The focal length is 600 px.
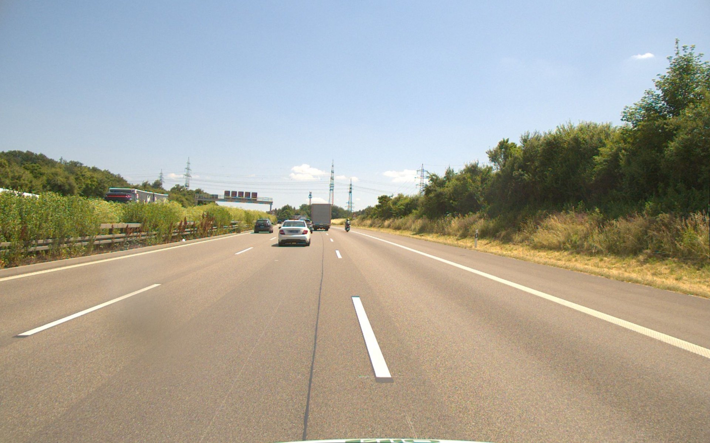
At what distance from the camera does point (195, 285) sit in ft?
45.1

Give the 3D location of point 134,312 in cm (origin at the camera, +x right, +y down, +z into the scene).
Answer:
(-371, 148, 978)

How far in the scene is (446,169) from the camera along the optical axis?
6816 centimetres

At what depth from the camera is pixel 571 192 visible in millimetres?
36446

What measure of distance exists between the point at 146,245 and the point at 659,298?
2337cm

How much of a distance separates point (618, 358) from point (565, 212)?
2817 cm

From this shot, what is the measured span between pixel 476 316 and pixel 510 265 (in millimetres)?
12220

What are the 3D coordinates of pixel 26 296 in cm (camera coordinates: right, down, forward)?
(-652, 146, 1166)

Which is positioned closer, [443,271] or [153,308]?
[153,308]

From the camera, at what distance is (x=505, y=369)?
619cm

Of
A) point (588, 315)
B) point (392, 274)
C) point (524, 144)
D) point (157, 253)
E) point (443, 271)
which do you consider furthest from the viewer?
point (524, 144)

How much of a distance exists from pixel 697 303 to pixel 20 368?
11.7m

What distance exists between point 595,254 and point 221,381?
22524 millimetres

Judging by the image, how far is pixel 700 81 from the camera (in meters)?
26.9

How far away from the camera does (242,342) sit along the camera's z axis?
293 inches

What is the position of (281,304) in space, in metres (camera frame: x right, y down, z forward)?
(-1.43, 1.50, 10.85)

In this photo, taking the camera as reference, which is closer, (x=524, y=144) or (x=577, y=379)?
(x=577, y=379)

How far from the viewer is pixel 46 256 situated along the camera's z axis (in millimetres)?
18144

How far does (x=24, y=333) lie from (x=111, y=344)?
164 cm

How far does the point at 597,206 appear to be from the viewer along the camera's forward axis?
107 feet

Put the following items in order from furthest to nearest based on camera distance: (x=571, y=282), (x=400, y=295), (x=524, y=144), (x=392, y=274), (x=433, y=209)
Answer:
(x=433, y=209) → (x=524, y=144) → (x=392, y=274) → (x=571, y=282) → (x=400, y=295)

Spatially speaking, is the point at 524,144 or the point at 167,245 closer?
the point at 167,245

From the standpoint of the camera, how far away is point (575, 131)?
3780 cm
